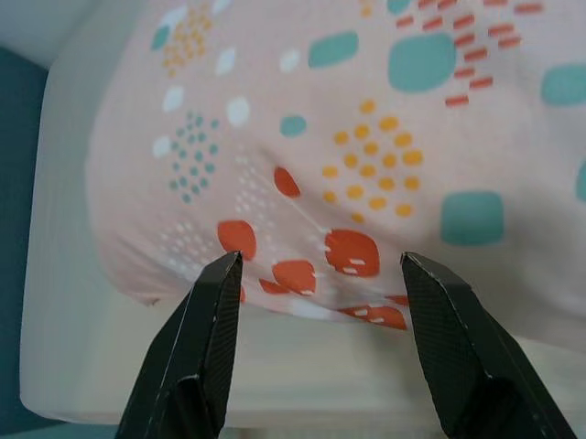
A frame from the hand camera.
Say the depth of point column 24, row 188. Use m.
0.878 m
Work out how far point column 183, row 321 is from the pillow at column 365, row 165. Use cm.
8.7 cm
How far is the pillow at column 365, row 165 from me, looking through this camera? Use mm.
137 mm
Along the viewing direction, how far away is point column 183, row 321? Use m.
0.080 m
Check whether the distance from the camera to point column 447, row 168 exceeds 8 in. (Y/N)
N
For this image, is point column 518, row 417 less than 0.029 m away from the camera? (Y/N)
N
